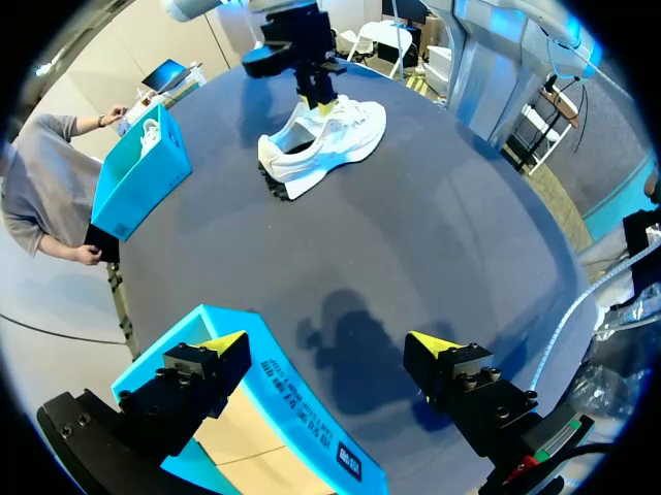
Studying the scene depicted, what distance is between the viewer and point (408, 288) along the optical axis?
318 mm

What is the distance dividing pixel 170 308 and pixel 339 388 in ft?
1.165

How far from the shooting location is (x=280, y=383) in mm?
227

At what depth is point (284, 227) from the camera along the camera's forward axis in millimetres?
373

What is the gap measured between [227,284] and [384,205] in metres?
0.307

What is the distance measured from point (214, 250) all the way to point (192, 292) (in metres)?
0.094

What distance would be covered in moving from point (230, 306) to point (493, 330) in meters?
0.451

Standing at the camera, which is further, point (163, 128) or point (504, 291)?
point (163, 128)

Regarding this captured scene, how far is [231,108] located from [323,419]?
2.659 ft

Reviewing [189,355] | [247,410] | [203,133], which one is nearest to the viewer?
[189,355]

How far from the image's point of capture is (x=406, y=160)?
1.285 ft

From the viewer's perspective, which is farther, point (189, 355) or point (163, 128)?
point (163, 128)

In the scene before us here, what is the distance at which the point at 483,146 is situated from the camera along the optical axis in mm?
388

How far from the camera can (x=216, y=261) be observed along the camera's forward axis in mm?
369

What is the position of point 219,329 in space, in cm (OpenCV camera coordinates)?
(-11.3, 8.0, 19.6)

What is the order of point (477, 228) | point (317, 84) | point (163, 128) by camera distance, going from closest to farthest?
1. point (317, 84)
2. point (477, 228)
3. point (163, 128)

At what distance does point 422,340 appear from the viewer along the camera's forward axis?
0.311ft

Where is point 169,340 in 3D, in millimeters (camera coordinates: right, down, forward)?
(-188, 105, 192)

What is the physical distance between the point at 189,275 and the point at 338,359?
317 mm

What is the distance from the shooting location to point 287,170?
0.332 m

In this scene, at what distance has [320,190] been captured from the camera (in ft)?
1.274

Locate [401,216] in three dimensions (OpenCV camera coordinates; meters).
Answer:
(0.124, -0.062, 0.356)

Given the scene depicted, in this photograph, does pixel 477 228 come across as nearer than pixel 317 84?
No
